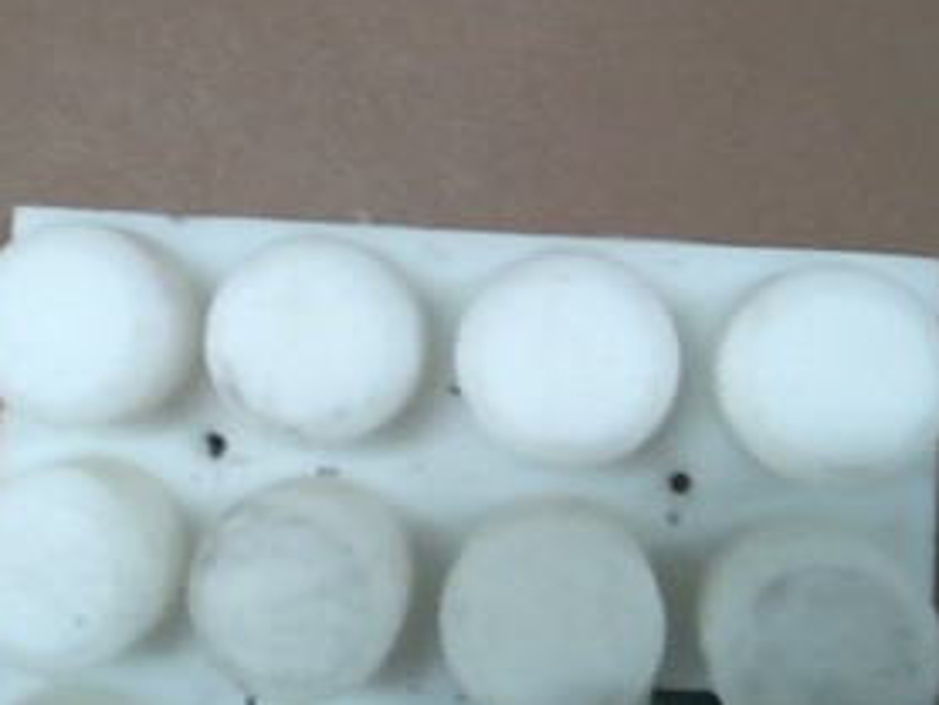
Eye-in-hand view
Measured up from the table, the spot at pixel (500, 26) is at 0 in.
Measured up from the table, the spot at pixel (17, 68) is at 0 in.
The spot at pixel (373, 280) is 1 in above the table.
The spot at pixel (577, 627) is 1 in above the table.
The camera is 7 in above the table.
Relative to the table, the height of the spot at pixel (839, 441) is 1 in.
